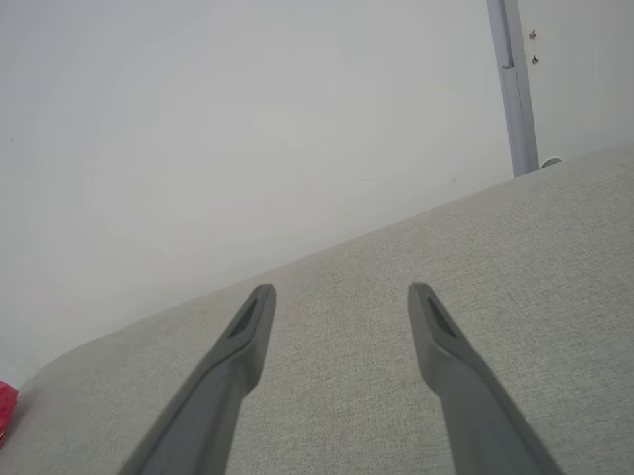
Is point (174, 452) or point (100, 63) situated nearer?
point (174, 452)

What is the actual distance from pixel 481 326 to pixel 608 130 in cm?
61.4

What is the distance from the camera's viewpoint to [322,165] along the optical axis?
57.8 cm

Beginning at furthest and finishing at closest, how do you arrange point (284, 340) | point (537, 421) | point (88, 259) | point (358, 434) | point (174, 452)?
1. point (88, 259)
2. point (284, 340)
3. point (358, 434)
4. point (537, 421)
5. point (174, 452)

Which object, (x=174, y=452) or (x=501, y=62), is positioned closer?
(x=174, y=452)

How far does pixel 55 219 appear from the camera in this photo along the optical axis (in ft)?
2.099

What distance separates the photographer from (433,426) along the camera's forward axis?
19.8 cm

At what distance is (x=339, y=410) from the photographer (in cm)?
23.5

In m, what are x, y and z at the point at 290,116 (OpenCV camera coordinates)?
(-0.042, -0.198, 0.540)

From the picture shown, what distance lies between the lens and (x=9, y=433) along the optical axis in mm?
443

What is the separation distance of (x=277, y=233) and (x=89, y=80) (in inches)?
15.24

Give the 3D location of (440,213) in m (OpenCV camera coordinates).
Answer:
(0.152, -0.029, 0.393)

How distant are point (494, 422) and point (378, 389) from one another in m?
0.189

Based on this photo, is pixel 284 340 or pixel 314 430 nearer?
pixel 314 430

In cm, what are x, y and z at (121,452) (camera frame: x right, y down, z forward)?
(-17.9, 19.7, 30.2)

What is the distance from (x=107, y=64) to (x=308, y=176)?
1.160 ft

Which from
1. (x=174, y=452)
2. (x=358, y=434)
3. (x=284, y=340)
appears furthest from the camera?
(x=284, y=340)

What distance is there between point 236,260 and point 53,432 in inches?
14.44

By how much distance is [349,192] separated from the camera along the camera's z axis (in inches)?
23.51

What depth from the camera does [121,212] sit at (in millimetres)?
628

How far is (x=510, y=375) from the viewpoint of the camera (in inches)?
7.86

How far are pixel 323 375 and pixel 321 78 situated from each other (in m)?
0.437

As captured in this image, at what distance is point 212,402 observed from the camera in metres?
0.072
